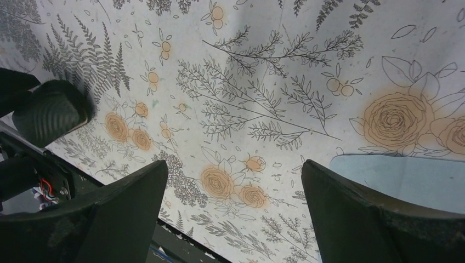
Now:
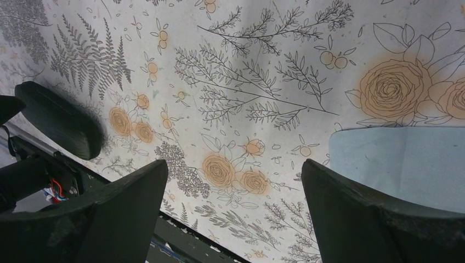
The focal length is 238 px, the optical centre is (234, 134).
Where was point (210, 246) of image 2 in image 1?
[205, 252]
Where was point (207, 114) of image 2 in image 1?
[208, 127]
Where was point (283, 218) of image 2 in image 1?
[279, 232]
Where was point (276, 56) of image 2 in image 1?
[282, 78]
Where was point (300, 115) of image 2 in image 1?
[303, 137]
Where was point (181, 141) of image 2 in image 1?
[180, 152]
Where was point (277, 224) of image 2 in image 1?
[273, 236]
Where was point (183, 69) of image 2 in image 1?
[185, 82]
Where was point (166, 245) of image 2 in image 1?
[160, 249]
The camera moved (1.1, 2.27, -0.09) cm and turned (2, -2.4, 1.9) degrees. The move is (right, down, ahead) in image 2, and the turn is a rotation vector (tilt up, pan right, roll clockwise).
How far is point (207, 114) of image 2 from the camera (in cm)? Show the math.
Same point in image 1: (208, 127)
Lens distortion: small
Corrected for the turn = (208, 127) rotated by (-2, 2.4, -1.9) degrees = (218, 136)
Parallax in y = 136 - 114 = 22 px
Pixels from centre = 136 - 134 = 2 px
Depth = (focal length * move down - pixels from centre * move ahead) / parallax = (238 * 2.27 - 2 * (-0.09)) / 22 = (540.26 - (-0.18)) / 22 = 540.44 / 22 = 24.6 cm
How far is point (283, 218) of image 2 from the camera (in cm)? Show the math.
Same point in image 1: (279, 232)
Lens distortion: small
Corrected for the turn = (279, 232) rotated by (-2, 2.4, -1.9) degrees = (294, 241)
Parallax in y = 241 - 218 = 23 px
Pixels from centre = 241 - 134 = 107 px
Depth = (focal length * move down - pixels from centre * move ahead) / parallax = (238 * 2.27 - 107 * (-0.09)) / 23 = (540.26 - (-9.63)) / 23 = 549.89 / 23 = 23.9 cm
